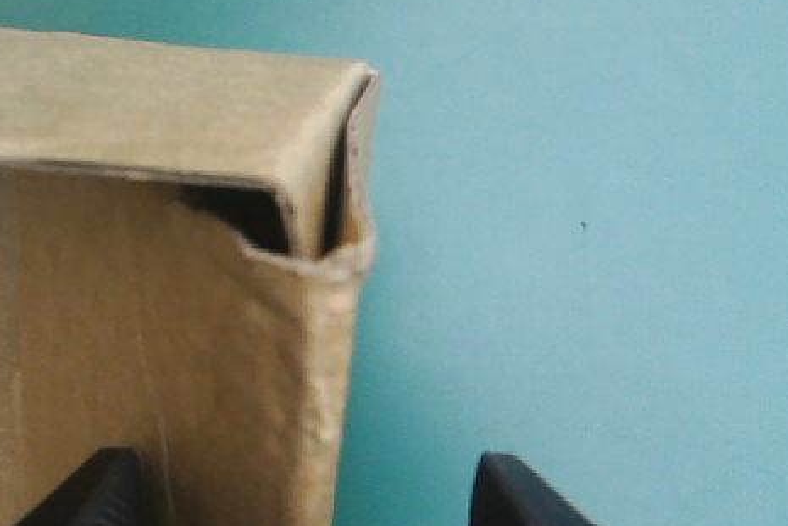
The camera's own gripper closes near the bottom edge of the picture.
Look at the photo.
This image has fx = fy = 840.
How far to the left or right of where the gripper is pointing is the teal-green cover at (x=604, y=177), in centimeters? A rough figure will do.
Right 9 centimeters
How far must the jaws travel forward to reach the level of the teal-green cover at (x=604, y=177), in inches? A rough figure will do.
6 inches
